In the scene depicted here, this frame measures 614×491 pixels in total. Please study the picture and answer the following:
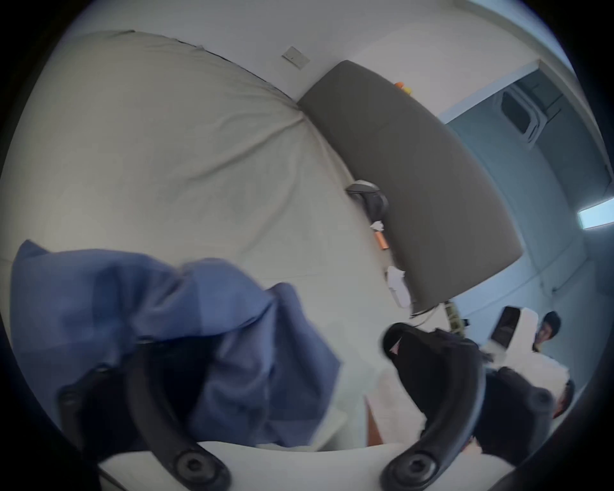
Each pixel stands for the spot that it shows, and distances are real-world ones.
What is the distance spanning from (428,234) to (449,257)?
0.113 metres

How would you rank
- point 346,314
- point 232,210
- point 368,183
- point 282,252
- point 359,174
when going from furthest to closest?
point 359,174, point 368,183, point 346,314, point 282,252, point 232,210

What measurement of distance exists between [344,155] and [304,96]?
2.246 ft

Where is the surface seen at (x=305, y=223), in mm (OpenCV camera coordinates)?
(-2, -40, 317)

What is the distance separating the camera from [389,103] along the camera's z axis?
0.631 metres

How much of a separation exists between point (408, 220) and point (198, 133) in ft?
2.234

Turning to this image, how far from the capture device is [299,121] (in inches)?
27.31

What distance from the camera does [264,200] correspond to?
0.264m

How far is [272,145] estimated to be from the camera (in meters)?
0.375

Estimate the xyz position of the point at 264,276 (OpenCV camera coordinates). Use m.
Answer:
(-0.048, 0.035, 0.201)

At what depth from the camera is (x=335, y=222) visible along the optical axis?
40.9cm

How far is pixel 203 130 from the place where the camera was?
0.751 feet

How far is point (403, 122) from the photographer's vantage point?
596 millimetres

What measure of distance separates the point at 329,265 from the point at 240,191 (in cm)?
18.7

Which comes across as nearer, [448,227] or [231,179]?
[231,179]

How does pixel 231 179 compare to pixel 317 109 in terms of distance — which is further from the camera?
pixel 317 109

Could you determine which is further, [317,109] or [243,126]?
[317,109]

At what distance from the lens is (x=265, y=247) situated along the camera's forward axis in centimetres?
22.2

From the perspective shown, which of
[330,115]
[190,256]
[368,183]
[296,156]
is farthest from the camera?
[330,115]

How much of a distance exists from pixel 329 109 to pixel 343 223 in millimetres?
847

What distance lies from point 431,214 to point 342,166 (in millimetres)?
446

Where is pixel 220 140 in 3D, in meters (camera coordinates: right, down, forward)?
(-0.146, -0.178, 0.251)

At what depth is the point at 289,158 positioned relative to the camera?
1.321ft
